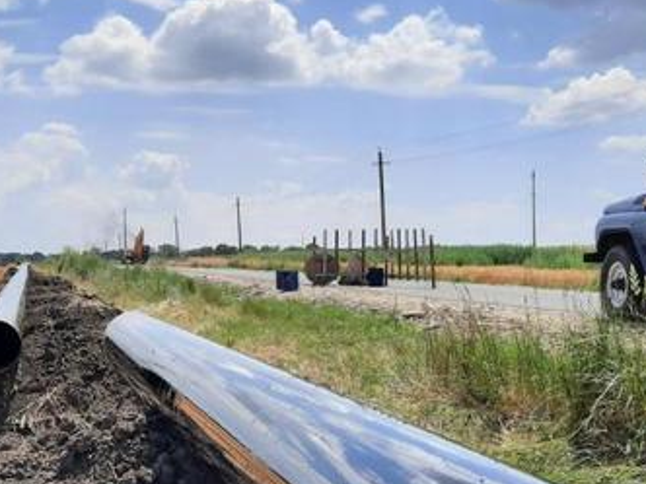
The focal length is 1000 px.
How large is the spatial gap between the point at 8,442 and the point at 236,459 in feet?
12.1

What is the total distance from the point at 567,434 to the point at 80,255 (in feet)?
110

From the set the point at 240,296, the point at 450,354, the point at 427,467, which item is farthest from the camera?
the point at 240,296

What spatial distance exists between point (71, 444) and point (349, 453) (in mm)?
3069

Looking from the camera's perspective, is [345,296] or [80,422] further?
[345,296]

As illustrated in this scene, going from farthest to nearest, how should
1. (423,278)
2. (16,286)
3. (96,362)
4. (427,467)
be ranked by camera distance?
(423,278), (16,286), (96,362), (427,467)

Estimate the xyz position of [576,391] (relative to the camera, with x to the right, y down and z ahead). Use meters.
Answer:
(1.28, 0.76, 5.12)

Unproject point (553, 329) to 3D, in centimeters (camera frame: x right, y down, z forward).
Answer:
(141, 54, 623)

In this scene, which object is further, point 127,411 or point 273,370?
point 127,411

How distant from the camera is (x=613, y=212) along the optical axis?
11.7 meters

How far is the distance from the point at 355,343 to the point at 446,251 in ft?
146

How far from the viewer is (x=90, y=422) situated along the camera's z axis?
5348mm

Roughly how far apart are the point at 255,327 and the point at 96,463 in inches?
272

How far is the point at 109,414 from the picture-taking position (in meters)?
5.26

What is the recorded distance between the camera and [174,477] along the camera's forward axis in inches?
149

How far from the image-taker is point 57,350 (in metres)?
9.10

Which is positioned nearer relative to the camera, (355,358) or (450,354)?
(450,354)

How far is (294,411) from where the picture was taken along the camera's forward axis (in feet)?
7.99

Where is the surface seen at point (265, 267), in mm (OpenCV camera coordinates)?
(-3259, 1443, 56191)

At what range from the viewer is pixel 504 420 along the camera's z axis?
5450 millimetres

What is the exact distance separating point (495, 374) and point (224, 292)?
14336 mm

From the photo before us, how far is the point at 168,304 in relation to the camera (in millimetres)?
15685

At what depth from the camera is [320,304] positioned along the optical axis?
16633 mm
